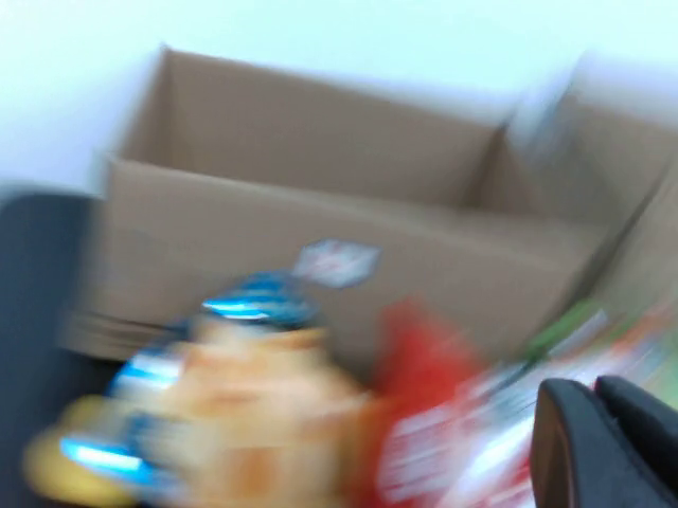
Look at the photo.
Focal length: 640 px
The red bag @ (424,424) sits 27.0cm from the camera.
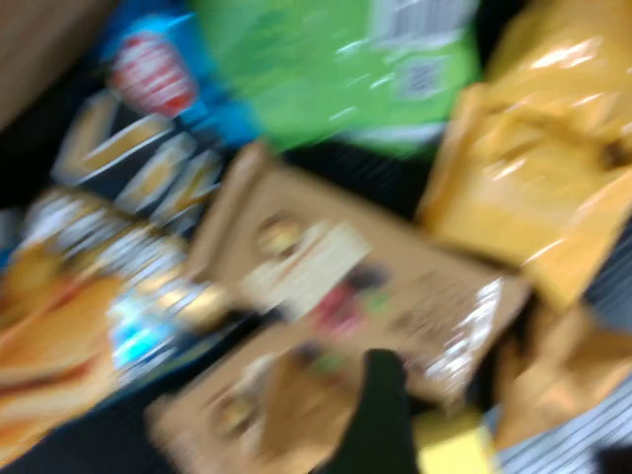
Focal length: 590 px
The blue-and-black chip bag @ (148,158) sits 24.0cm from the camera.
